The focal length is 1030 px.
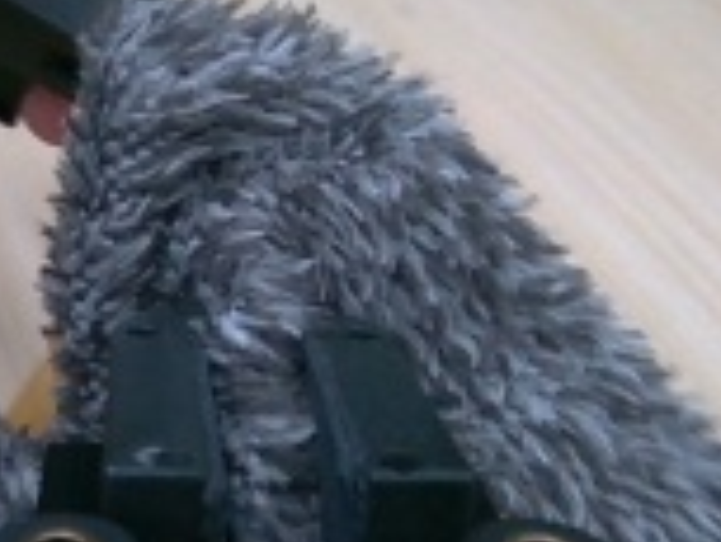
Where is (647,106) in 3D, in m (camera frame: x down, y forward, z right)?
(-0.063, 0.431, 0.107)

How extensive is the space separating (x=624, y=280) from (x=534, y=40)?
133 mm

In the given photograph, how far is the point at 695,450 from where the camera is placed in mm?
103

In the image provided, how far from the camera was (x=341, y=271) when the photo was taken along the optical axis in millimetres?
94

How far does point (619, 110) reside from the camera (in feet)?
1.387

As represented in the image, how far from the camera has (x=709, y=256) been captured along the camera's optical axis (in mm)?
374

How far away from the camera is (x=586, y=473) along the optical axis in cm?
9.9

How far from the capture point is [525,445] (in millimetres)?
99

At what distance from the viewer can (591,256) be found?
0.359m

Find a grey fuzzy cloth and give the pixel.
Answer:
(322,143)

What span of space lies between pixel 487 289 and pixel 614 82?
13.98 inches

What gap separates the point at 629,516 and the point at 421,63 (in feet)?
1.085

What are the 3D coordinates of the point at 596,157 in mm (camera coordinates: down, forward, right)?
(-40, 398, 82)

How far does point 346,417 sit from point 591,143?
340 mm

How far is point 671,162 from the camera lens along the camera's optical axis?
1.338 ft
